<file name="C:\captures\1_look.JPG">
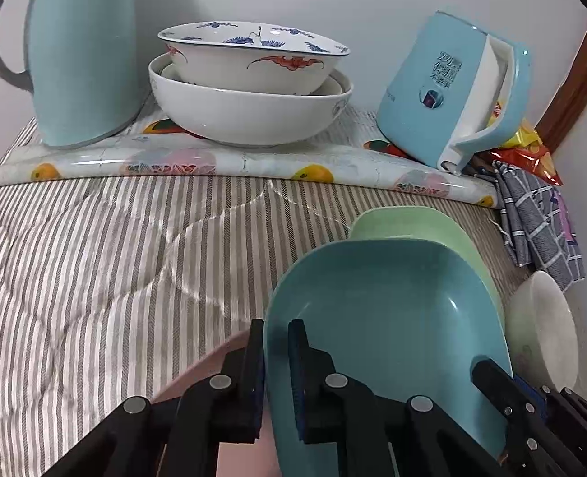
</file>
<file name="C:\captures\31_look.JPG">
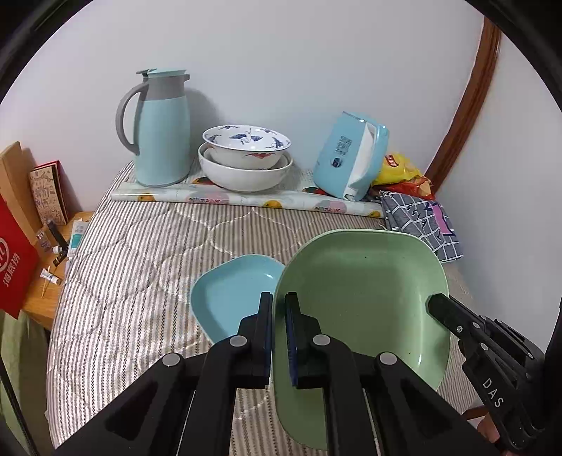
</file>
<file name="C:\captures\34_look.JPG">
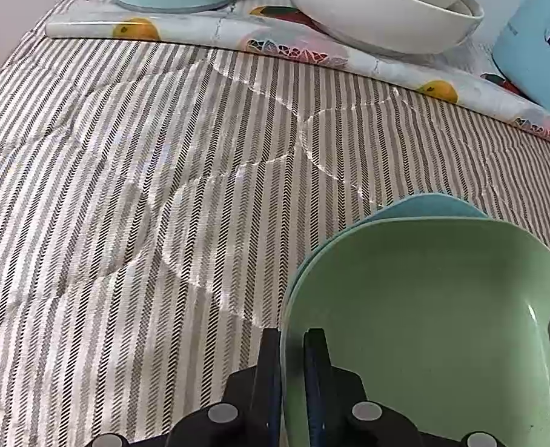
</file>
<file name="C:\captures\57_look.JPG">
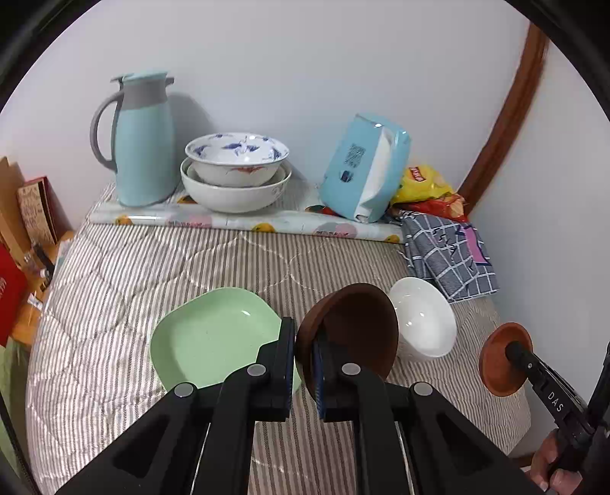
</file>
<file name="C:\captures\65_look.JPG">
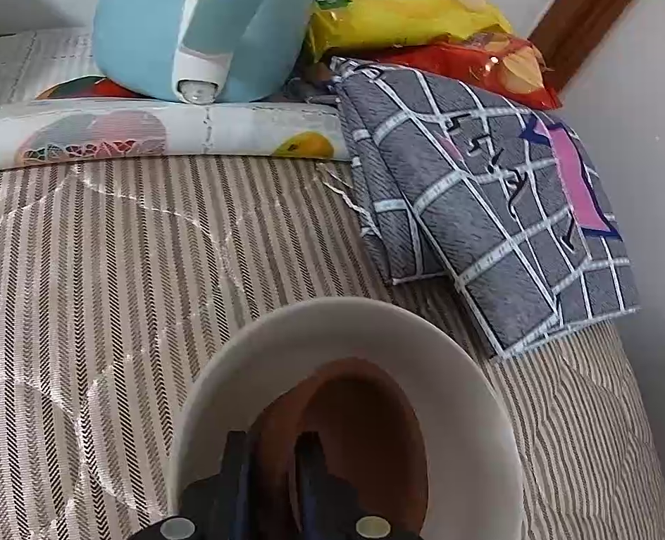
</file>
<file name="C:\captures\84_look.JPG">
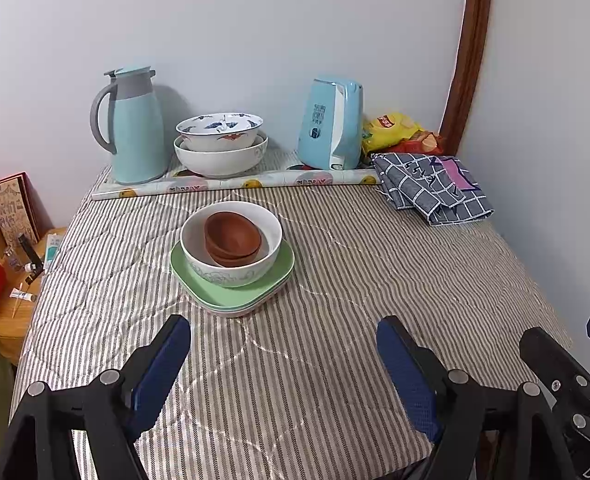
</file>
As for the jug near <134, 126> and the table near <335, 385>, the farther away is the jug.
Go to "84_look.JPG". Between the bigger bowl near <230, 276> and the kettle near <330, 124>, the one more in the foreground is the bigger bowl.
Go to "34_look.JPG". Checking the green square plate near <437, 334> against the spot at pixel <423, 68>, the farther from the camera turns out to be the spot at pixel <423, 68>.
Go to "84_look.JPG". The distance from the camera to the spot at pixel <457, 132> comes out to 29 inches.
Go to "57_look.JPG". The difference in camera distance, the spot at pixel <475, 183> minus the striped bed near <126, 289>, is 12 inches.
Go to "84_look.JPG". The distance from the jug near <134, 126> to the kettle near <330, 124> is 15 inches.
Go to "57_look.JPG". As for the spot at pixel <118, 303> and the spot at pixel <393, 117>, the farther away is the spot at pixel <393, 117>.
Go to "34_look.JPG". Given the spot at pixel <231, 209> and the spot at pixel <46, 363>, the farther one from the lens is the spot at pixel <231, 209>.
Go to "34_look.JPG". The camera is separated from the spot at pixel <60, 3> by 11 inches.
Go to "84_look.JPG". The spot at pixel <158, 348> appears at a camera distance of 3 inches.
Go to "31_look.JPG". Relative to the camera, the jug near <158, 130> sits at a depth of 12 inches.
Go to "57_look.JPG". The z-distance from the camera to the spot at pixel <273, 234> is 15 inches.
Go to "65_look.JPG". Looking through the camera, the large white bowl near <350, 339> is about 6 inches away.
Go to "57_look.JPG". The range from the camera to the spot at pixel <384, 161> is 13 inches.
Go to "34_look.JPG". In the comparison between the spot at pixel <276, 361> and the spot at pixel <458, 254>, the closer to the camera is the spot at pixel <276, 361>.
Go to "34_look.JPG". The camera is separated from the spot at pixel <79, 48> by 10 inches.
